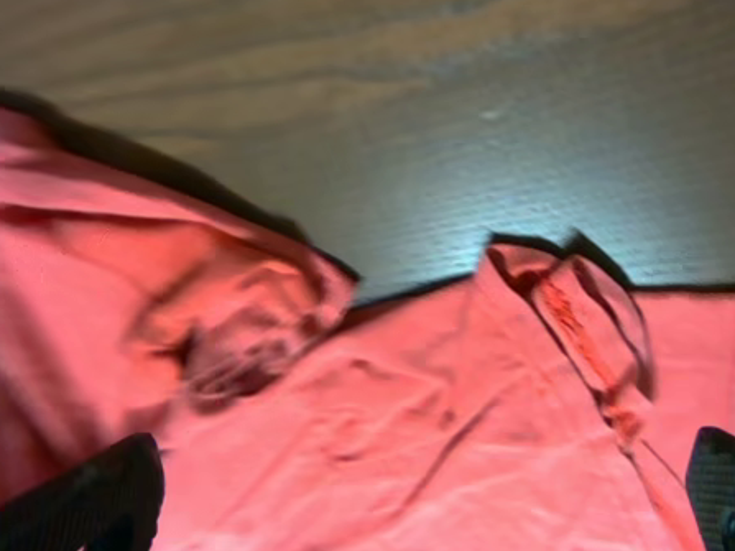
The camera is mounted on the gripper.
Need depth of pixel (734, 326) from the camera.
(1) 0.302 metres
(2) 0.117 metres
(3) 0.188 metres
(3)
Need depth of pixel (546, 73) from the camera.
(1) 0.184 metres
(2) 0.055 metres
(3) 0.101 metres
(1)
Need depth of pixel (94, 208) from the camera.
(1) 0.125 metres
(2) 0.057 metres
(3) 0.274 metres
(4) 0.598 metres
(3)
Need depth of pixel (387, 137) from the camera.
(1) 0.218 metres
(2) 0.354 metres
(1)
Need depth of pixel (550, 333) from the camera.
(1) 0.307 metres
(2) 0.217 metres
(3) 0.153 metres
(2)
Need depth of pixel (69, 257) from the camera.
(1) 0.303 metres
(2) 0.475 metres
(1)
